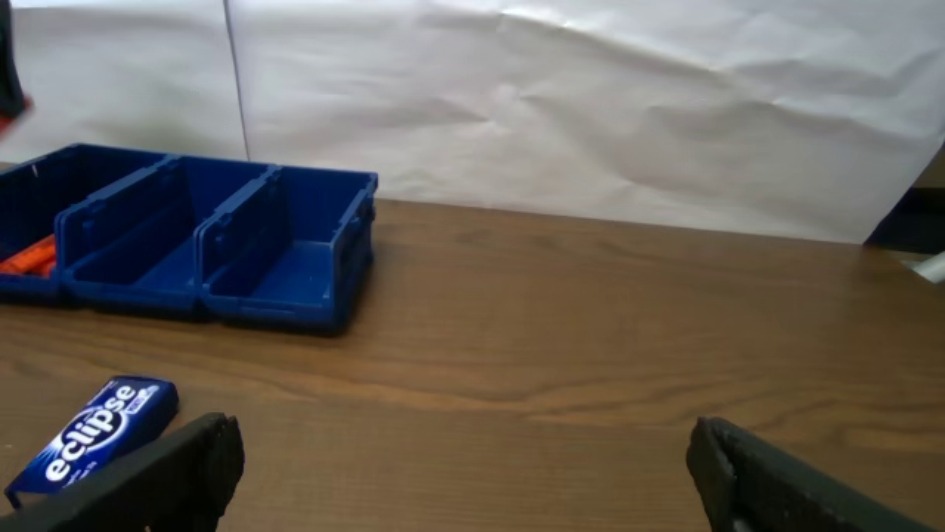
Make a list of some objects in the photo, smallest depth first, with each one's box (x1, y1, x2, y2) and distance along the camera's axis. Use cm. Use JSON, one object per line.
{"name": "blue eclipse gum pack", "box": [4, 377, 179, 508], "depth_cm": 26.2}
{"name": "orange object", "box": [0, 235, 56, 275], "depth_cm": 37.8}
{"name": "blue plastic bin", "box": [58, 155, 272, 316], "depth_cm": 39.6}
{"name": "blue plastic bin", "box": [0, 145, 165, 303], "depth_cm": 40.2}
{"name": "blue plastic bin", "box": [198, 167, 378, 330], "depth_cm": 48.4}
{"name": "white paper sheet", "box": [232, 0, 945, 242], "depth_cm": 51.8}
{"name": "white paper sheet", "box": [0, 0, 245, 163], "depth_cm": 52.7}

